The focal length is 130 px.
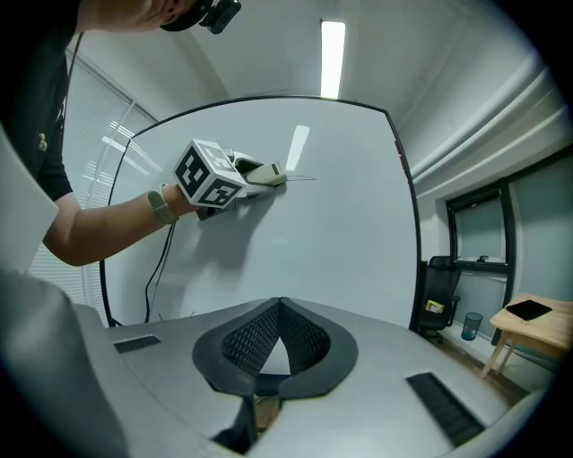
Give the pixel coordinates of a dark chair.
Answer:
(436, 296)

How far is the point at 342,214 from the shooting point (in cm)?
31.5

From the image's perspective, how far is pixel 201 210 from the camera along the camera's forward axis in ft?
0.859

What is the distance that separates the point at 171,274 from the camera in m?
0.293

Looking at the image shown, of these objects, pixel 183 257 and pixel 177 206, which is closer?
pixel 177 206

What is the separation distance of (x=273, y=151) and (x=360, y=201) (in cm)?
26.8

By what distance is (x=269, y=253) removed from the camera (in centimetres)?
30.3

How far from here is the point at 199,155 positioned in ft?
0.476

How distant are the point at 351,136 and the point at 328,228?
0.998ft

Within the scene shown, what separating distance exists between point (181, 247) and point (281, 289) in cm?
28.0

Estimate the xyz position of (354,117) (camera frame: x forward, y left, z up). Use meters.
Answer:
(0.357, -0.236, 0.383)

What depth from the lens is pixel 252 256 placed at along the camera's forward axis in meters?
0.301

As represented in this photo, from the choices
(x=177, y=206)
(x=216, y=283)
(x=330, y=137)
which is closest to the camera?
(x=177, y=206)

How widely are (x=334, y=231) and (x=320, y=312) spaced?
0.832 feet

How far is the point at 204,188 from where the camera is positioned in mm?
158

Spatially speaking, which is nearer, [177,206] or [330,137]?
[177,206]

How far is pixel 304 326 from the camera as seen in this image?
0.072 meters

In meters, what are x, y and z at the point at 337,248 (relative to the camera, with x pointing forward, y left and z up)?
(0.305, -0.120, -0.047)
